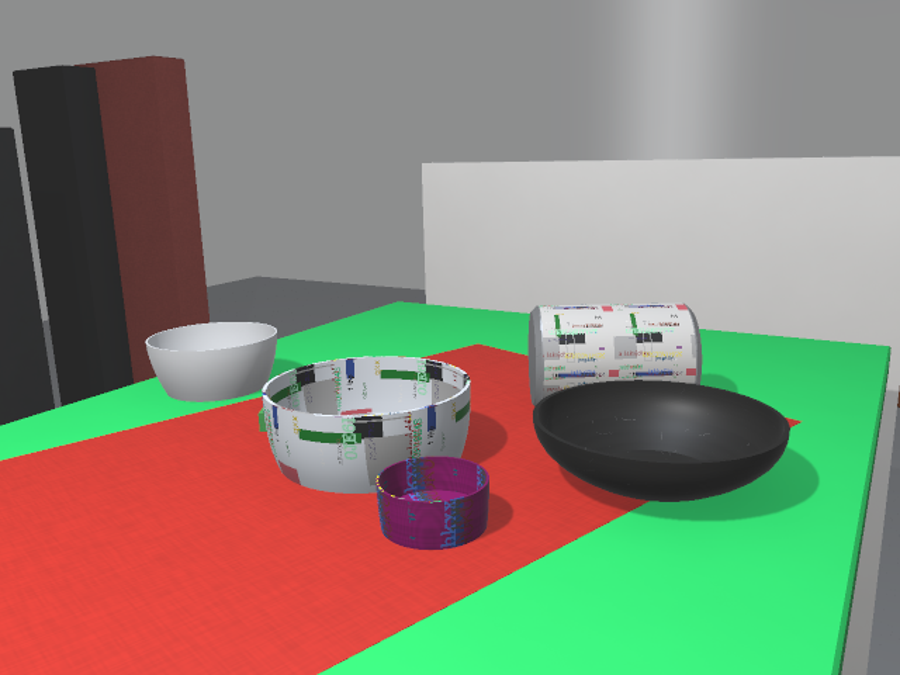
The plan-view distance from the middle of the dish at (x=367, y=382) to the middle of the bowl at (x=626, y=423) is 16.9 centimetres.
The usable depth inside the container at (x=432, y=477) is 1.9 centimetres.
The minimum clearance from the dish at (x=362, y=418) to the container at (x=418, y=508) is 1.3 centimetres.
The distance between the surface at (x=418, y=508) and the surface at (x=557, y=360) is 18.9 centimetres.
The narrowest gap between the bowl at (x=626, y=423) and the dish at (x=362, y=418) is 3.9 centimetres.
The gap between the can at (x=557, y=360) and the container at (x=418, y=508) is 12.9 centimetres.
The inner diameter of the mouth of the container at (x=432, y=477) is 5.4 centimetres.
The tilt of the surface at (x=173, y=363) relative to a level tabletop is 81°.
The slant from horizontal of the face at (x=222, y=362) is 81°.
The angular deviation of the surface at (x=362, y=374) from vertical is 2°.
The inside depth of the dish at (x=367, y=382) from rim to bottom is 3.8 centimetres.
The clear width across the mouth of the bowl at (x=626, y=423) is 13.0 centimetres.
